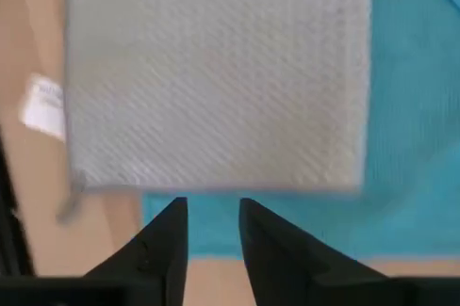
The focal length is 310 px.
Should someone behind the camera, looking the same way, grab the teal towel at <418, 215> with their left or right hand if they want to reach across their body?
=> Left
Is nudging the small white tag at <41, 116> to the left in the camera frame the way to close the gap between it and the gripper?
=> No
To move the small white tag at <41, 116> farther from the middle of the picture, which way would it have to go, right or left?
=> Left
